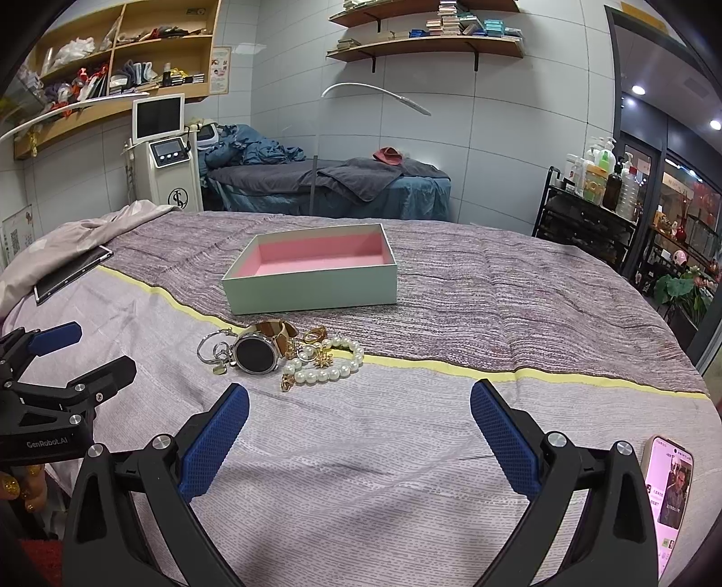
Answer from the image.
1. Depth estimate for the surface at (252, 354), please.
Around 224 millimetres.
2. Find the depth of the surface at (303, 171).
Around 1154 millimetres.
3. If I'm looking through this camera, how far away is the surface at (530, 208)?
Looks like 1126 millimetres.
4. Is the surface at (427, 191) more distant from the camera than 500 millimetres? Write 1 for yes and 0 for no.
1
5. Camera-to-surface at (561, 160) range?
It's roughly 905 millimetres from the lens.
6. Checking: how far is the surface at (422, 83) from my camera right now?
It's roughly 1168 millimetres from the lens.
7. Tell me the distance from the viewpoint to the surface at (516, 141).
I'd estimate 1015 millimetres.
